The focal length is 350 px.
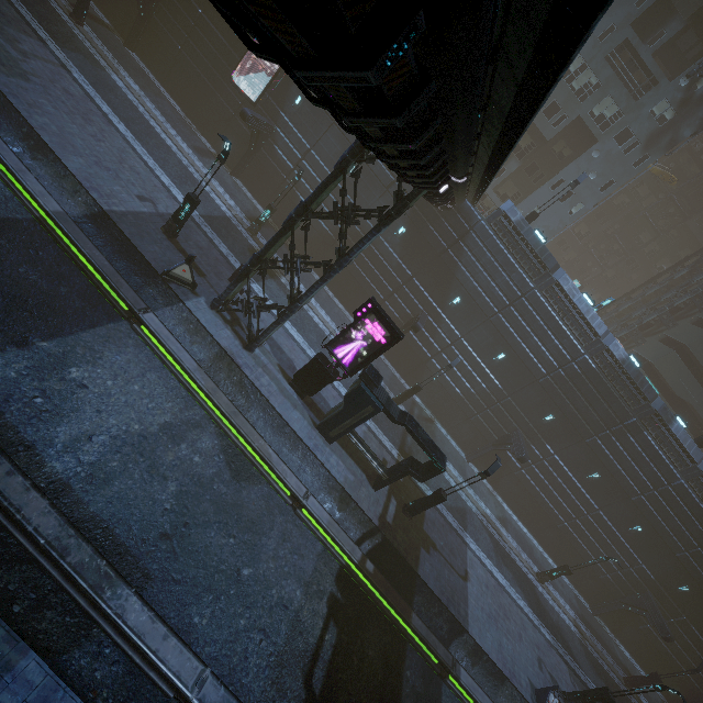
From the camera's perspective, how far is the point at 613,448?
26453 mm

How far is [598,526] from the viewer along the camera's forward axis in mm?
28859

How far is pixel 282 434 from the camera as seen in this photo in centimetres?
1591

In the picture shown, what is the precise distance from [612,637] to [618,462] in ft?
57.8

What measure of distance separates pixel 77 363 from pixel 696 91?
4726cm

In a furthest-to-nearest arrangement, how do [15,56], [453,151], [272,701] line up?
[15,56]
[272,701]
[453,151]

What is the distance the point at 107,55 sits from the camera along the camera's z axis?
23625mm

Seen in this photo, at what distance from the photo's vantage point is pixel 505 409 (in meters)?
27.8

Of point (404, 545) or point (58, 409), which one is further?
point (404, 545)

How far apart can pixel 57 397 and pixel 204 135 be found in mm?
25406

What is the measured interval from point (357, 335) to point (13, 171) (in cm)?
1459

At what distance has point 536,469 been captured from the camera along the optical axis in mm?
28734

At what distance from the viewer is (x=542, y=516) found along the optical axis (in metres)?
30.1

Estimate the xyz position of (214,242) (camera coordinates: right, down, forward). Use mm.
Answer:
(-7824, -6253, 20109)

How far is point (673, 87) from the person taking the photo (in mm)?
29625

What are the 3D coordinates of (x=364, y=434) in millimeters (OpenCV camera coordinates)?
(723, 4745, 20109)

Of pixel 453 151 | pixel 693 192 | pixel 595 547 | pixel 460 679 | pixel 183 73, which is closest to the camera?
pixel 453 151

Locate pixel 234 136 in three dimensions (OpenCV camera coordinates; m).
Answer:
(-9.06, -16.64, 27.23)

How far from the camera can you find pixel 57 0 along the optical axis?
22.8 meters

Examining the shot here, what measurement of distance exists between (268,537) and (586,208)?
1539 inches

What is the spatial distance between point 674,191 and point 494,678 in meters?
63.5

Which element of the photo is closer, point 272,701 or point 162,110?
point 272,701
